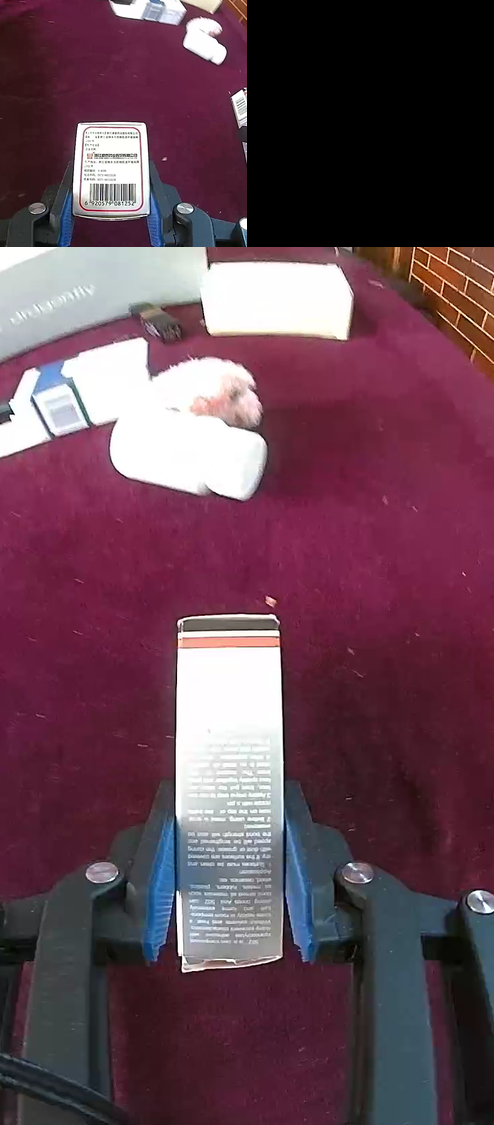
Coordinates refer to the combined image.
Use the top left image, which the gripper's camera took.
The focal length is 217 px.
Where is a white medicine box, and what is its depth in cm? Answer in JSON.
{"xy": [111, 169], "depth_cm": 9.3}
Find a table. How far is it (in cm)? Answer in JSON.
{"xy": [45, 72], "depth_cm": 21.8}
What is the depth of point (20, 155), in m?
0.171
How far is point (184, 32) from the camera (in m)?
0.321
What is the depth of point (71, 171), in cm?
9.8
